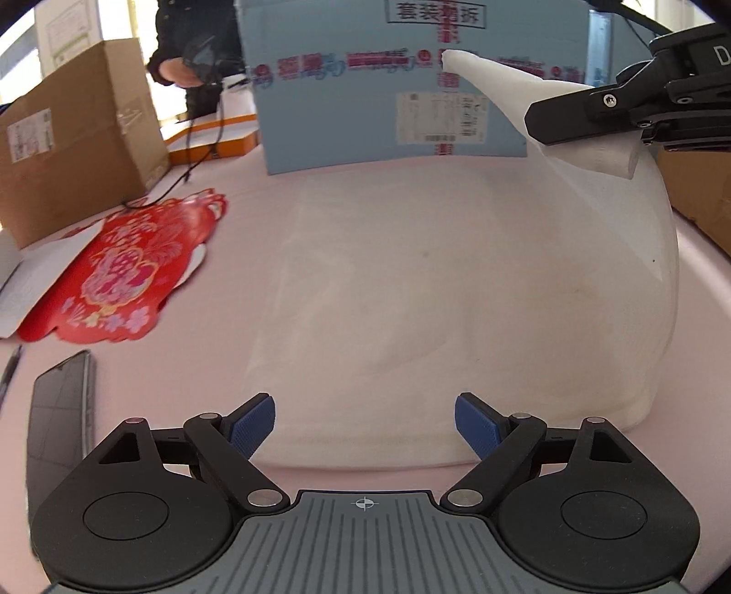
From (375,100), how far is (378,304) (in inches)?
11.57

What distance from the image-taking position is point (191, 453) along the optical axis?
0.083m

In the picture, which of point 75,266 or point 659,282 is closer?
point 659,282

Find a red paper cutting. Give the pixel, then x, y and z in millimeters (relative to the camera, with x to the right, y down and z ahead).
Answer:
[133, 270], at (-234, -46, 283)

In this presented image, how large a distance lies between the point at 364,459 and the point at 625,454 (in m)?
0.119

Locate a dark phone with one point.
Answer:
[60, 425]

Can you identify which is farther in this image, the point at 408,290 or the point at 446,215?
the point at 446,215

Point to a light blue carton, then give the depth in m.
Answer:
(389, 92), 0.358 m

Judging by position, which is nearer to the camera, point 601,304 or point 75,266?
point 601,304

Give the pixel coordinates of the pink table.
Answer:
(238, 256)

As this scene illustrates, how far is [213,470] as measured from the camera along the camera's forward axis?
0.222 feet

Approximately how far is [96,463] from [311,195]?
345mm

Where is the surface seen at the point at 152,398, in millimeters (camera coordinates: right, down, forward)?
(-138, 53, 185)

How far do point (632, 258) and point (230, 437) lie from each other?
0.352 m

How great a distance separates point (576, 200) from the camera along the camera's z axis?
0.334 metres

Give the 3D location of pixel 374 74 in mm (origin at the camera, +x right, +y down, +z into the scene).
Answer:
(10, -294, 339)

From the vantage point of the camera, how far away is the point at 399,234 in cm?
29.1

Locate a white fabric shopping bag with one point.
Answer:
(457,293)

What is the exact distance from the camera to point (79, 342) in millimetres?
223

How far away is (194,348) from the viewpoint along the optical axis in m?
0.213

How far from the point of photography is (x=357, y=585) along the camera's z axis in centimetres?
3.9

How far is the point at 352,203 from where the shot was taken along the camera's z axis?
338 mm

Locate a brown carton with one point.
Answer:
(78, 137)
